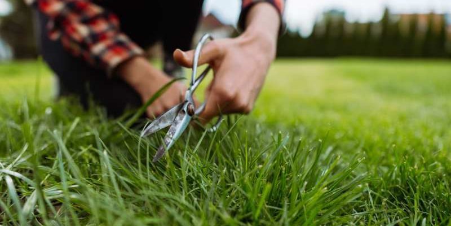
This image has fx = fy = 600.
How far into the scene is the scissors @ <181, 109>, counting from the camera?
The camera is 824 mm from the scissors @ <181, 109>.
